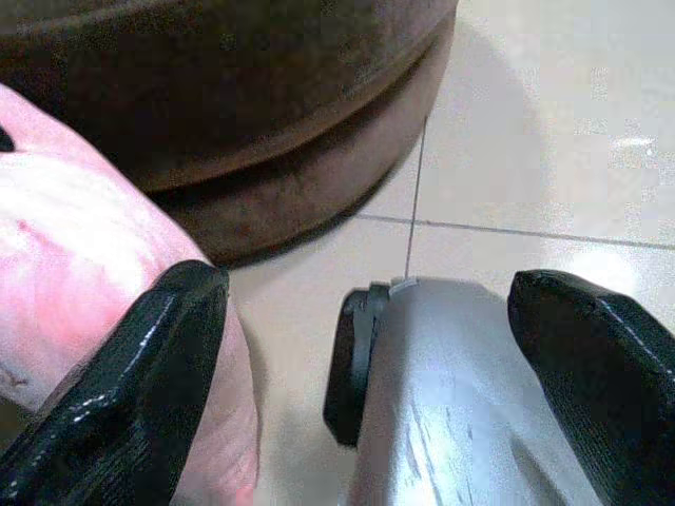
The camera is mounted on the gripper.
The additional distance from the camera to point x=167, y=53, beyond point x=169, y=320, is 0.192 m.
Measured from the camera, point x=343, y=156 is 0.447 m away.
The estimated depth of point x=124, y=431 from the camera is 0.059 m.
